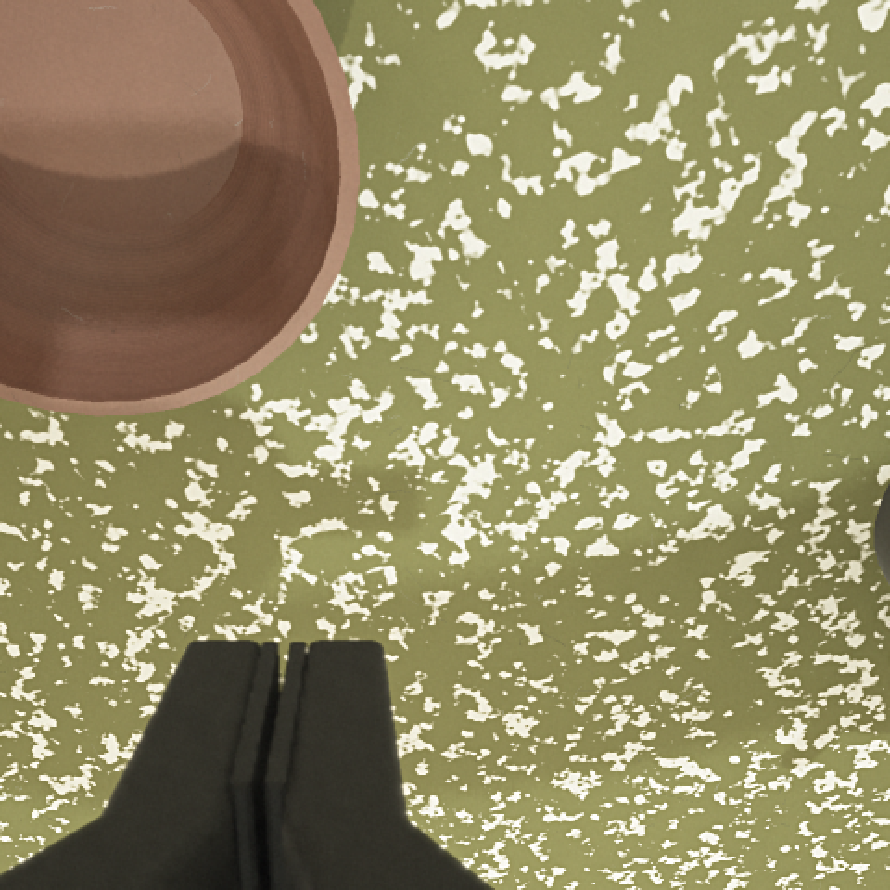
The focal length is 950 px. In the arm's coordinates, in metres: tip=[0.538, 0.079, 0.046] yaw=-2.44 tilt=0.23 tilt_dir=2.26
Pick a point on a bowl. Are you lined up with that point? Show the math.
Bowl: pixel (80, 188)
Going straight down, the gripper lands at: (346, 241)
Offset right in the picture ≈ -0.050 m
Offset up in the picture ≈ 0.012 m
Picture right, in the arm's axes = (cos(yaw), sin(yaw)) = (cos(-2.44), sin(-2.44)) = (-0.764, -0.645)
Picture up, in the arm's axes = (-sin(yaw), cos(yaw)) = (0.645, -0.764)
Move = offset right * picture right + offset up * picture up = -0.050 * (-0.764, -0.645) + 0.012 * (0.645, -0.764) = (0.046, 0.023) m
Target = tip + move = (0.538, 0.079) + (0.046, 0.023) = (0.584, 0.102) m
Distance to move = sqrt(0.046^2 + 0.023^2) = 0.051 m
Lined up (within 0.02 m)? 0.051 >= 0.02, so no
